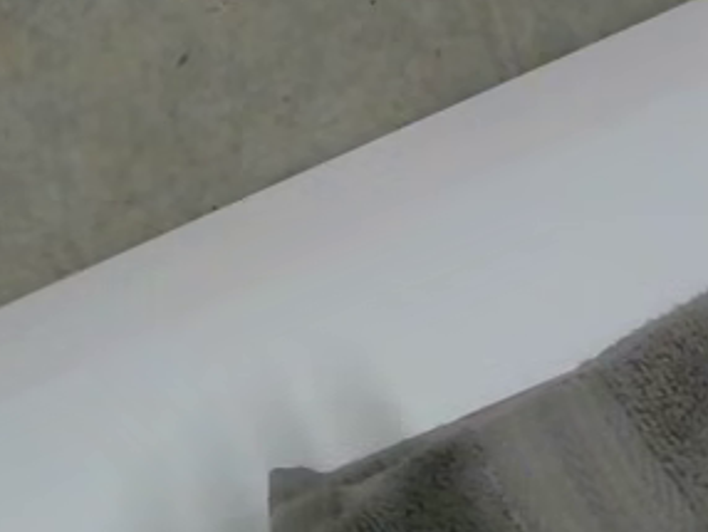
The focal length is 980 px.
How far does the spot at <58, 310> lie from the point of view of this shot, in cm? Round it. 59 cm
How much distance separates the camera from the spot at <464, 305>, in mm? 401 mm
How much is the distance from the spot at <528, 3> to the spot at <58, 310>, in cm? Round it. 37 cm
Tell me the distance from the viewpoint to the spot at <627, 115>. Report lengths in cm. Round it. 52 cm
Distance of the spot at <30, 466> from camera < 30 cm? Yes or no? no
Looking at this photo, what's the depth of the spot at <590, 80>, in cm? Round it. 61 cm
